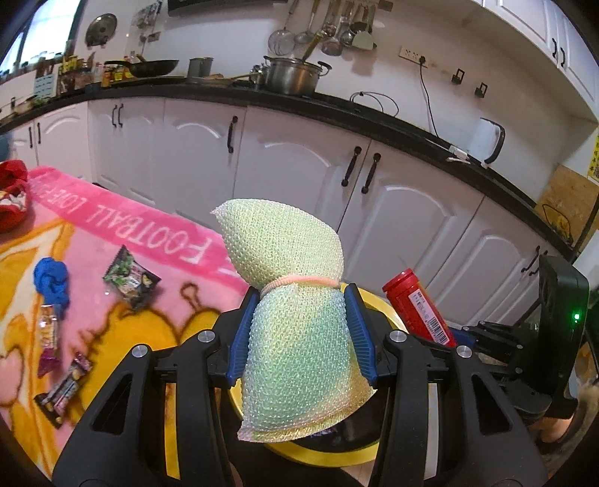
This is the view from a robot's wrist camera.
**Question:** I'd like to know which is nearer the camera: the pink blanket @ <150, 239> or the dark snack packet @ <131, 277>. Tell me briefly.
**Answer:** the dark snack packet

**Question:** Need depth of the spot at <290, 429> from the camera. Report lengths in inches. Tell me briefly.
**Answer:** Close to 2.8 inches.

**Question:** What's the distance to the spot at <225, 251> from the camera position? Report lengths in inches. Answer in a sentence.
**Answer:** I'd say 11.4 inches.

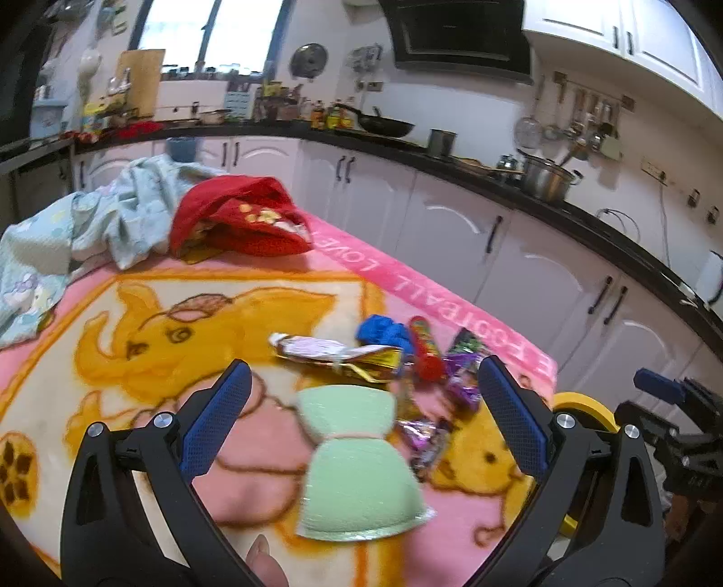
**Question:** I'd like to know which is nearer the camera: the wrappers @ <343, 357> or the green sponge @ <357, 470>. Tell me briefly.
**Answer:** the green sponge

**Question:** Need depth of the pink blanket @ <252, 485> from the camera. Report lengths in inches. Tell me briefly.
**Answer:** Close to 5.9 inches.

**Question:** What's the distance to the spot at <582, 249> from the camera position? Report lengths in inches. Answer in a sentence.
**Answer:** I'd say 23.5 inches.

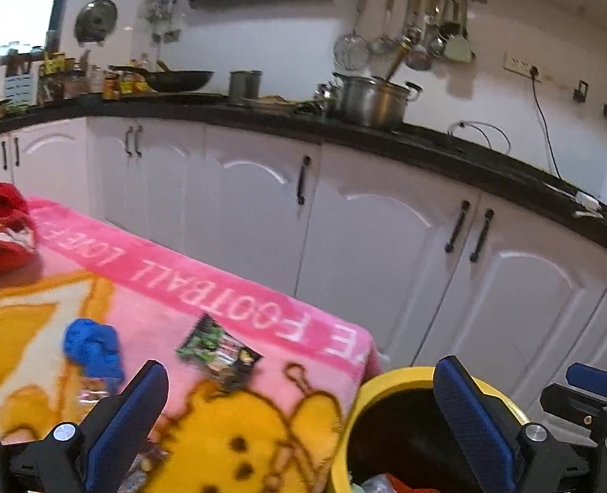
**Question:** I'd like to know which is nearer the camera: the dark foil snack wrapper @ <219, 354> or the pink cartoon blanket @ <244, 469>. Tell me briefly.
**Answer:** the pink cartoon blanket

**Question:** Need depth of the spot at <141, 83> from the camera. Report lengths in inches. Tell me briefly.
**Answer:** Close to 58.5 inches.

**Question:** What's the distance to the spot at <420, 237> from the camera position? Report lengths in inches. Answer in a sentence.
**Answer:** I'd say 28.5 inches.

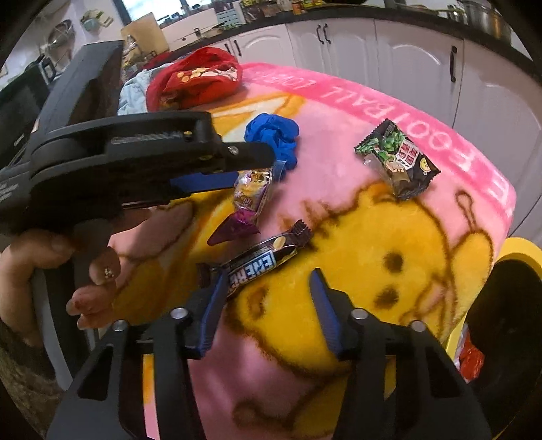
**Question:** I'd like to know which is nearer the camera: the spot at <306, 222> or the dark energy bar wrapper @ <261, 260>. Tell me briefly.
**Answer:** the dark energy bar wrapper @ <261, 260>

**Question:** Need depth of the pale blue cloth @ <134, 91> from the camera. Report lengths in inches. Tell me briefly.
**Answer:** Close to 14.2 inches.

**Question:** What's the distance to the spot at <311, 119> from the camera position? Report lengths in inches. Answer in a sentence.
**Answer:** I'd say 8.8 inches.

